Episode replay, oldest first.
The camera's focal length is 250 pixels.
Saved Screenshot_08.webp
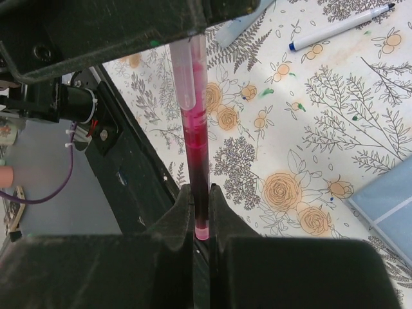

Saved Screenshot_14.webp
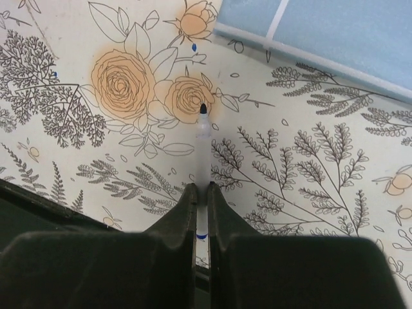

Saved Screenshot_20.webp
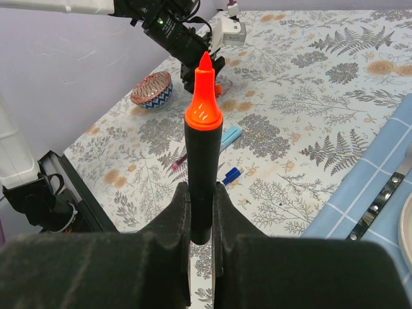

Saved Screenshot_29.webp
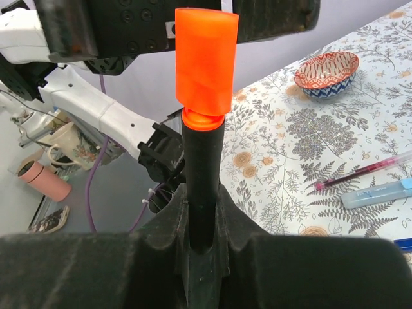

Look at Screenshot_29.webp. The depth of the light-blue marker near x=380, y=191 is 33.2 centimetres.
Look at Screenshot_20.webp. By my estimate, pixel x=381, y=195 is 30.9 centimetres from the camera.
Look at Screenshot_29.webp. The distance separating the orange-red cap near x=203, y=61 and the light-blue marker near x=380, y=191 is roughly 35.1 centimetres.
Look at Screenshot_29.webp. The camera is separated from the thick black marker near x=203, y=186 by 11.2 centimetres.
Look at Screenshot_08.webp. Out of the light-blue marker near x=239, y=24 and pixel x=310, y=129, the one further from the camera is the light-blue marker near x=239, y=24.
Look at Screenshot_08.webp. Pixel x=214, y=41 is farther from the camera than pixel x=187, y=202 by 21.1 centimetres.
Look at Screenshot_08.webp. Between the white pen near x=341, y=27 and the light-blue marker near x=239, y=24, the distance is 10.7 centimetres.
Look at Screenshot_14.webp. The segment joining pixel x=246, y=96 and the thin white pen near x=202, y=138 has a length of 3.3 centimetres.
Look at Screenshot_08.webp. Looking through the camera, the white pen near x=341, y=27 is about 23.0 centimetres away.
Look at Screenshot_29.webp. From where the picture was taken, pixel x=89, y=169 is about 81.2 centimetres away.
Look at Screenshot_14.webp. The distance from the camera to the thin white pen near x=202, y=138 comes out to 14.0 centimetres.
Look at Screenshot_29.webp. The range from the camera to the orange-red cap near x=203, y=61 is 7.9 centimetres.
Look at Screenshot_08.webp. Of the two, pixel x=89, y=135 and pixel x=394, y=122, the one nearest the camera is pixel x=394, y=122.
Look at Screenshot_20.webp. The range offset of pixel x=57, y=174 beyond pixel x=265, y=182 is 23.1 centimetres.
